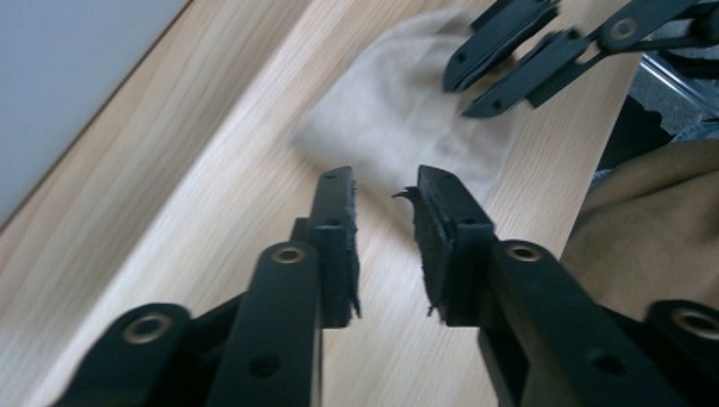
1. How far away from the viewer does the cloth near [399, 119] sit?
That's 12.2 cm.
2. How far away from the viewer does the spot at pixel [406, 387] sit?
That's 16.5 cm.
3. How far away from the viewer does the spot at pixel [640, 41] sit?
That's 10.3 cm.
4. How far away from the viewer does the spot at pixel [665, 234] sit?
That's 23.3 cm.
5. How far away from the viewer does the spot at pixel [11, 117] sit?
That's 11.5 cm.
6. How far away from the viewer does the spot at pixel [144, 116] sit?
That's 16.2 cm.
